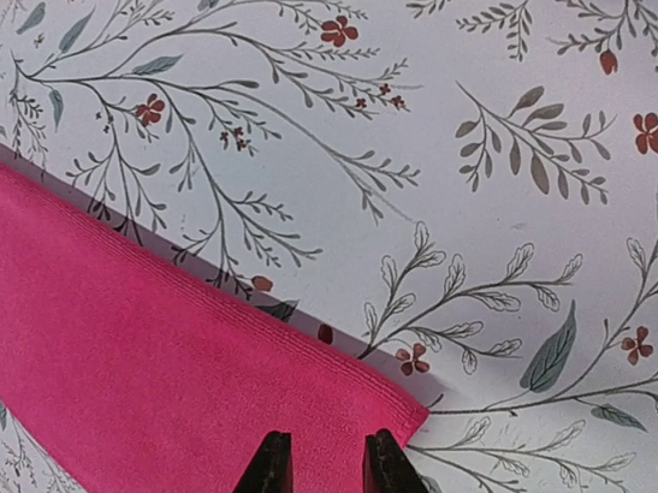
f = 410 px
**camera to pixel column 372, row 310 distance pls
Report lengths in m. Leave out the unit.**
0.144

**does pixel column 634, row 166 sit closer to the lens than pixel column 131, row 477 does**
yes

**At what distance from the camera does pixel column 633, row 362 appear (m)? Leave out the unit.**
0.120

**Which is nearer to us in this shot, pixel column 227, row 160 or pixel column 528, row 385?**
pixel column 528, row 385

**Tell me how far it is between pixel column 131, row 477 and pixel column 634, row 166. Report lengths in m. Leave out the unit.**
0.265

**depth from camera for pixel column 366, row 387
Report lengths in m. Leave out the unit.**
0.141

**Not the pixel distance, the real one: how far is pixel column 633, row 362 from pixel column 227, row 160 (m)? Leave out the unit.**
0.176

